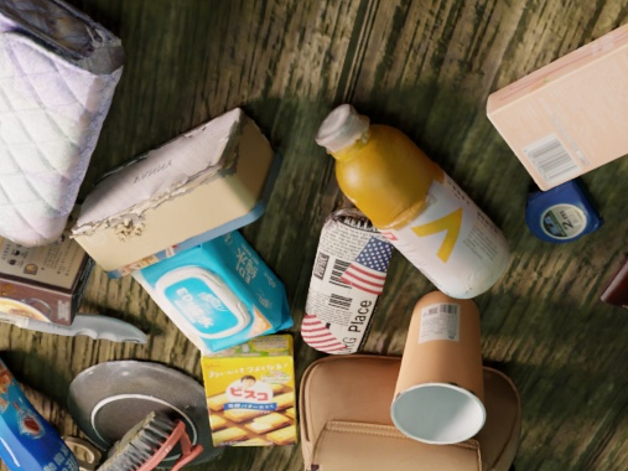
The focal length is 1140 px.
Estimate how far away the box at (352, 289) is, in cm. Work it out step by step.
Edges: (360, 212), (324, 353)
Real size: about 12.7 cm
Apparent size = sqrt((360 - 324)^2 + (353 - 212)^2) = 146 px
Depth = focal length * real size / apparent size = 1140 * 12.7 / 146 = 99.2 cm
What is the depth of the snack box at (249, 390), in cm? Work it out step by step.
Edges: (259, 336), (258, 446)
Real size: about 10.8 cm
Apparent size = sqrt((259 - 258)^2 + (446 - 336)^2) = 110 px
Depth = focal length * real size / apparent size = 1140 * 10.8 / 110 = 111.9 cm
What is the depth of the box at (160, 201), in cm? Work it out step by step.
Edges: (81, 247), (274, 149)
Real size: about 17.3 cm
Apparent size = sqrt((274 - 81)^2 + (247 - 149)^2) = 216 px
Depth = focal length * real size / apparent size = 1140 * 17.3 / 216 = 91.3 cm
